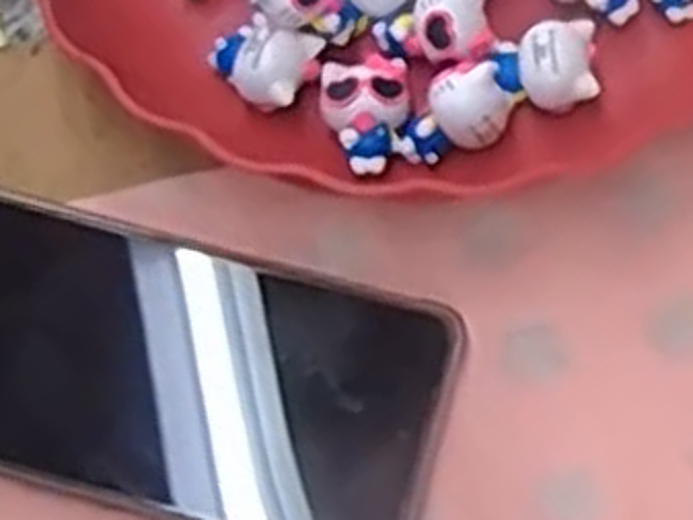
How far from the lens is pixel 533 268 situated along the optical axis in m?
0.418

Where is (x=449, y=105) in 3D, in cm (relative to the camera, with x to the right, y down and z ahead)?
(2.9, -4.4, 40.6)

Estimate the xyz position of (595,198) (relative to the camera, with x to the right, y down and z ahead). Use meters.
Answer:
(0.074, -0.018, 0.427)

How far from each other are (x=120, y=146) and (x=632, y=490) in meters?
0.180

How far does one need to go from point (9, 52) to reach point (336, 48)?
0.104 metres

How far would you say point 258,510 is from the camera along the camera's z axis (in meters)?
0.393

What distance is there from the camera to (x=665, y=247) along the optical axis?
42.1cm

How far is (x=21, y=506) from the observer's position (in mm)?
394

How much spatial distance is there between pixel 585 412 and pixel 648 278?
4.5 cm

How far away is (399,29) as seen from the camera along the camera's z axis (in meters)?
0.423

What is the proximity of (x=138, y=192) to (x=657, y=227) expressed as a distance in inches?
6.04

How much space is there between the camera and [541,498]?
39.6 cm

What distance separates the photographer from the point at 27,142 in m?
0.436

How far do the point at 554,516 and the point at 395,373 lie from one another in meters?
0.058

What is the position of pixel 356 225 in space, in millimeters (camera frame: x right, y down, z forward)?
(3, -10, 417)

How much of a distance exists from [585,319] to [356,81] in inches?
3.74

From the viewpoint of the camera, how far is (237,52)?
0.425 m

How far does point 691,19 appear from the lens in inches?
17.02
